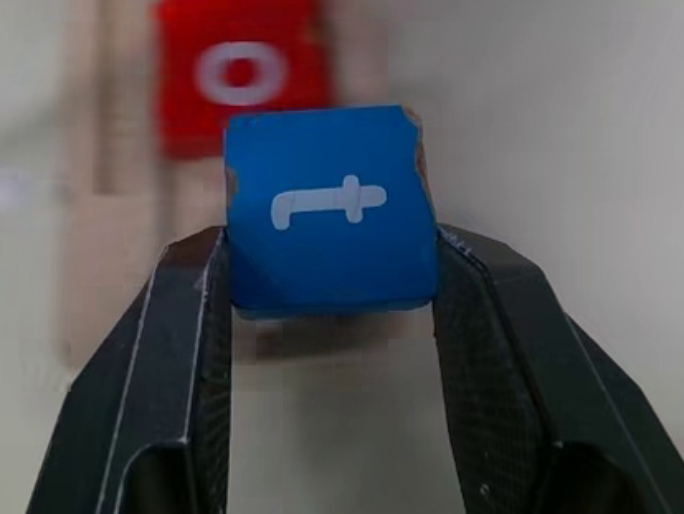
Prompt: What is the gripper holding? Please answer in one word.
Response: Block

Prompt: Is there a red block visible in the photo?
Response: Yes, a red block is visible.

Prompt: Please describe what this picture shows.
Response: A dark two-fingered gripper holds a blue block bearing a white letter, with a red block and a blurred light-brown object in the background.

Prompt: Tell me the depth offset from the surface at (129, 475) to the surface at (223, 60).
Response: roughly 6.5 cm

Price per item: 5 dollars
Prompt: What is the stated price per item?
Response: 5 dollars

